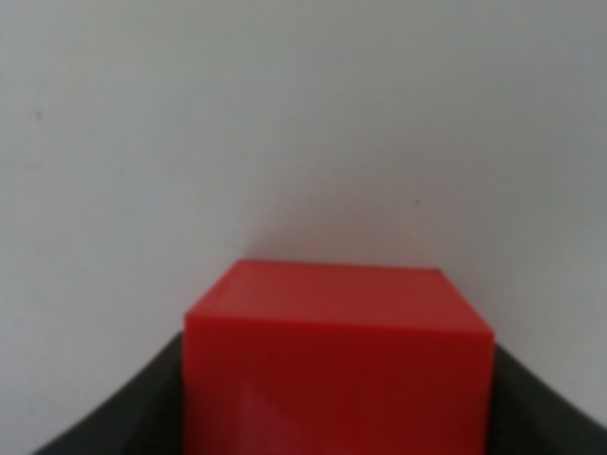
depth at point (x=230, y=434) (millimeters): 96
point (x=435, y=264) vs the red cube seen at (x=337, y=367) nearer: red cube seen at (x=337, y=367)
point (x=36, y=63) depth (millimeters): 135
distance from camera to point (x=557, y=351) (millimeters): 134
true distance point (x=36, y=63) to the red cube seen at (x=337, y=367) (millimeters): 101
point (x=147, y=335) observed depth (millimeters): 139
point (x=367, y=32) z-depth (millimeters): 130
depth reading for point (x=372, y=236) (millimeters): 134
